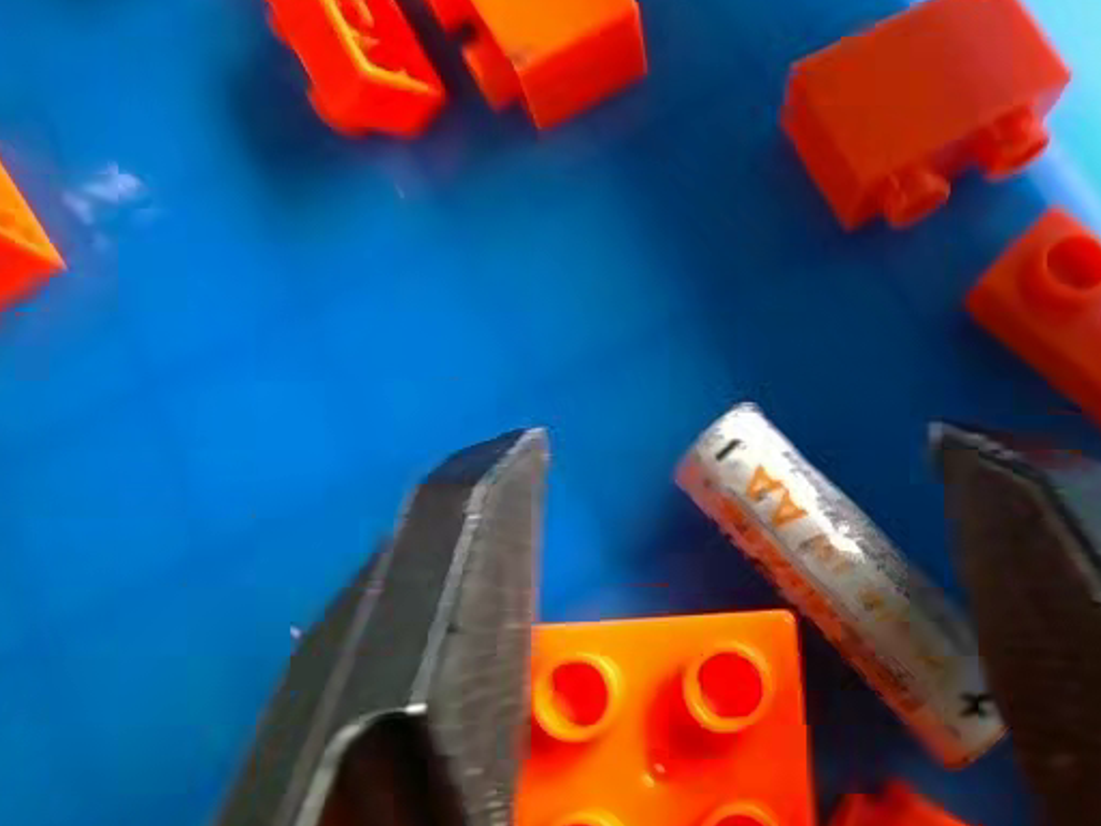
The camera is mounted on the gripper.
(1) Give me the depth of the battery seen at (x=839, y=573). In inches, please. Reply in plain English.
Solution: The camera sees the battery seen at (x=839, y=573) at a depth of 4 inches.
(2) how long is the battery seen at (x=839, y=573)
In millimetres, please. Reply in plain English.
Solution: Tip to tip, the battery seen at (x=839, y=573) measures about 49 millimetres.
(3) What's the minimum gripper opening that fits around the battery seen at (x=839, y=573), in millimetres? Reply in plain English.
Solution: Edge to edge, the battery seen at (x=839, y=573) spans 14 millimetres.
